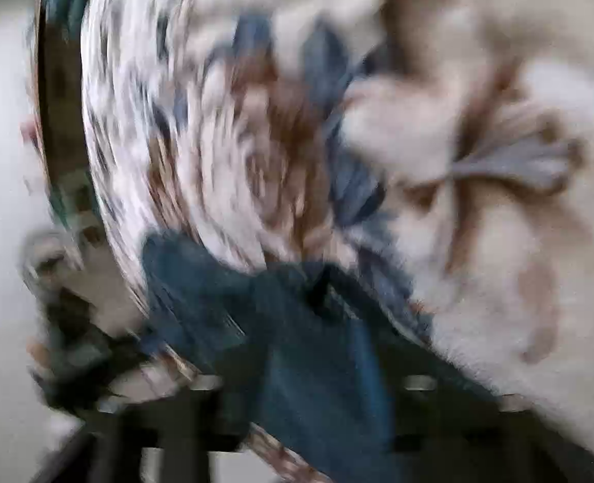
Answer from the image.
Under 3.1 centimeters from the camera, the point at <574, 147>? No.
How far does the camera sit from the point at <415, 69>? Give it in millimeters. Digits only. 88
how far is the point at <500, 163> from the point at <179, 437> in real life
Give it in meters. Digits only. 0.116
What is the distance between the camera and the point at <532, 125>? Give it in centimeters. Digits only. 6.6
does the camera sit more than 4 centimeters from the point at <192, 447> Yes.
